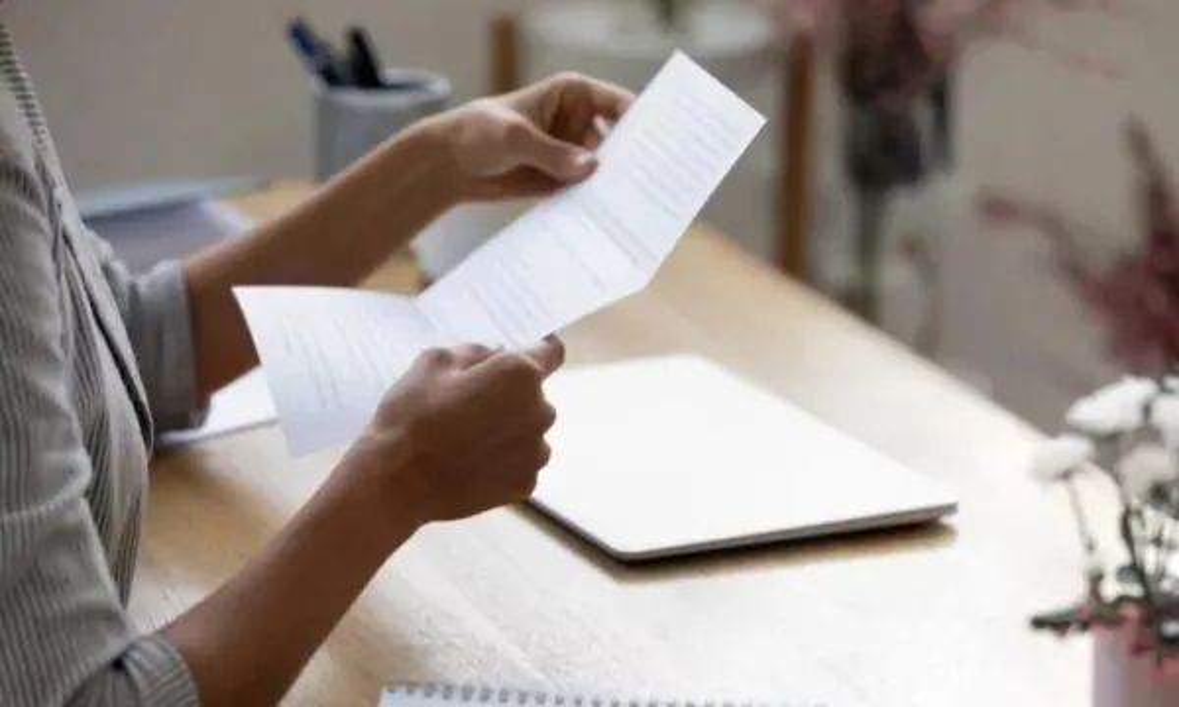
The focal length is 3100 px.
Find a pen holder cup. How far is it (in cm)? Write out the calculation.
Pixel: (370, 114)
Edge pixels: (315, 144), (445, 77)
Span in pixels = sqrt((445 - 315)**2 + (144 - 77)**2) = 146 px
Actual span ~ 10.3 cm
Depth = focal length * actual span / span in pixels = 3100 * 10.3 / 146 = 218.7 cm
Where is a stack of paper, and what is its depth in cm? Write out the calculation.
Pixel: (511, 266)
Edge pixels: (276, 403), (763, 120)
Span in pixels = sqrt((763 - 276)**2 + (403 - 120)**2) = 563 px
Actual span ~ 30.1 cm
Depth = focal length * actual span / span in pixels = 3100 * 30.1 / 563 = 165.7 cm
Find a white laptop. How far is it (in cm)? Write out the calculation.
Pixel: (710, 464)
Edge pixels: (549, 436), (954, 499)
Span in pixels = sqrt((954 - 549)**2 + (499 - 436)**2) = 410 px
Actual span ~ 22.8 cm
Depth = focal length * actual span / span in pixels = 3100 * 22.8 / 410 = 172.4 cm
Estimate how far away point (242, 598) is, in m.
1.416
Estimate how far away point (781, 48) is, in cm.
281.6
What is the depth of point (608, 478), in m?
1.720
